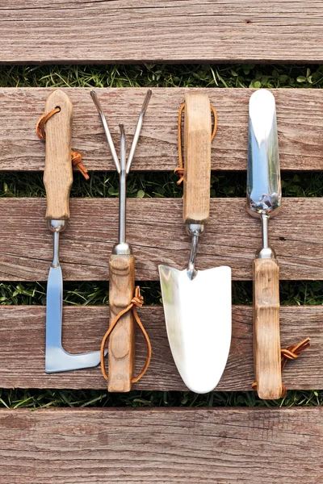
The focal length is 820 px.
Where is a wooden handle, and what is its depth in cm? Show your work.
Location: (266, 328)
Endpoints: (265, 259), (268, 398)
Size in the image = sqrt((268 - 265)^2 + (398 - 259)^2) = 139 px
Real size: about 13.5 cm
Distance from the camera = focal length * real size / size in the image = 820 * 13.5 / 139 = 79.6 cm
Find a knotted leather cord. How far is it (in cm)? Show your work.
Location: (133, 308)
Endpoints: (131, 381), (137, 285)
Size in the image = sqrt((137 - 131)^2 + (381 - 285)^2) = 96 px
Real size: about 9.3 cm
Distance from the camera = focal length * real size / size in the image = 820 * 9.3 / 96 = 79.4 cm
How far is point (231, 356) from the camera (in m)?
0.827
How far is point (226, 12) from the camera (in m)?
0.865
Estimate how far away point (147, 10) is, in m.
0.865
